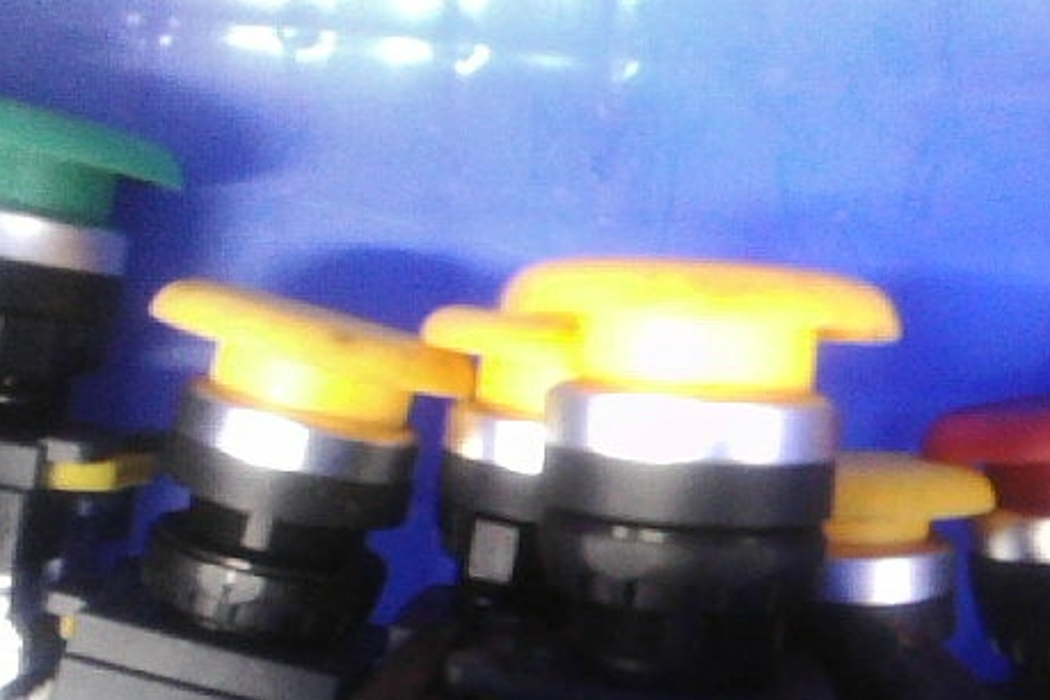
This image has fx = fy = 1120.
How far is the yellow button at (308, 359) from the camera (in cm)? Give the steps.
True size ≈ 1.2 cm
Endpoints: (293, 413), (322, 310)
Size in the image = √((322 − 293)² + (413 − 310)²) = 107 px
Distance from the camera = focal length × true size / size in the image = 1120 × 1.2 / 107 = 12.6 cm
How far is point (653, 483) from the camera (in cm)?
9.5
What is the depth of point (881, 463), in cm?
12.8
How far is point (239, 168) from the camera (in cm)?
15.4
